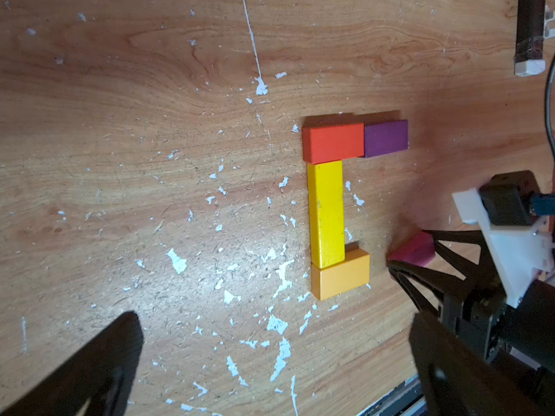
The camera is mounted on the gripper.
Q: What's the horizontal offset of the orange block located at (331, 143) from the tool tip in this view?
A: 5.0 cm to the right.
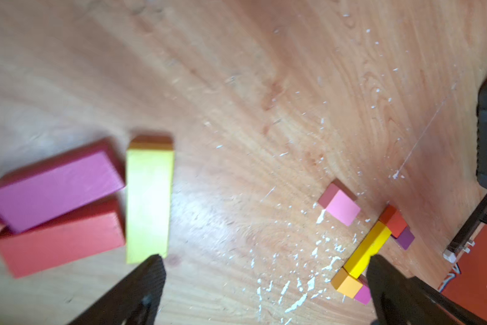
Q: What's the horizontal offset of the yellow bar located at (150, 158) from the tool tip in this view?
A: 7.9 cm to the left.
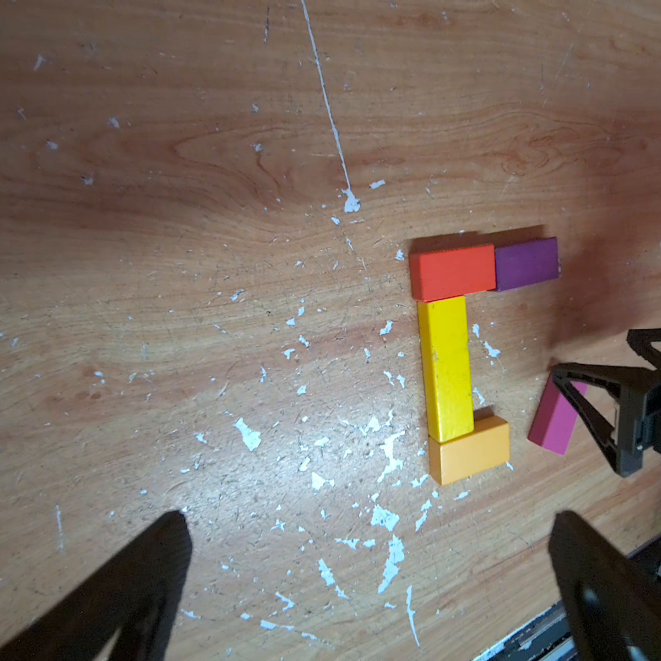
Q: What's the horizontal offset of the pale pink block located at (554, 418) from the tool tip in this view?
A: 14.7 cm to the right.
